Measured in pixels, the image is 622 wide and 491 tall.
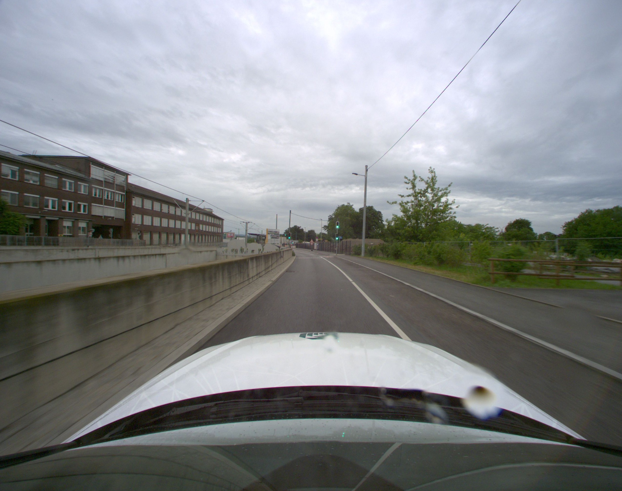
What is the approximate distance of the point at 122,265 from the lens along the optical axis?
14345 millimetres

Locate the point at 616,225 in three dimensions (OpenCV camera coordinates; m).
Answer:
(81.81, -4.88, 63.17)

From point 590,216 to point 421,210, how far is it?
276ft

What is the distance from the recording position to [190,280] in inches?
173

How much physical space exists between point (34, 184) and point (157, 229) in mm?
31765

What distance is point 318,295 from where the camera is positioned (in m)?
7.04

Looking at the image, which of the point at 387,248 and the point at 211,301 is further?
the point at 387,248

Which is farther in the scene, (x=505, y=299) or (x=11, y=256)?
(x=11, y=256)

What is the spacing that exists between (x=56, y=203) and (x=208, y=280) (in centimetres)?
5693

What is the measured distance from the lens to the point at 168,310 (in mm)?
3742

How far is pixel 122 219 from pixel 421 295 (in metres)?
70.9

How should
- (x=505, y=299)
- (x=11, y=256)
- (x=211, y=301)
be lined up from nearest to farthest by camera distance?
(x=211, y=301) < (x=505, y=299) < (x=11, y=256)

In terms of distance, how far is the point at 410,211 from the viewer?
3480cm

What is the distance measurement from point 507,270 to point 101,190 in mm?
69445

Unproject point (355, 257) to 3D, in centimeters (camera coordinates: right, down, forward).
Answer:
(459, 151, 2667)

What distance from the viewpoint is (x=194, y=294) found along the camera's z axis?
4.53 m

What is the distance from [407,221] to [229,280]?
100 ft

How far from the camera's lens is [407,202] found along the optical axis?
32194 millimetres

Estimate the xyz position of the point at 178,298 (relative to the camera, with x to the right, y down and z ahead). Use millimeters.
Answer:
(-2353, 921, 4013)

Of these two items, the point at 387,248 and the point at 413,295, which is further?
the point at 387,248

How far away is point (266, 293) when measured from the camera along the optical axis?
23.8 feet

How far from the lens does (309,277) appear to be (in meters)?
10.8

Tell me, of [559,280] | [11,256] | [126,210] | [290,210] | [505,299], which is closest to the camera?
[505,299]
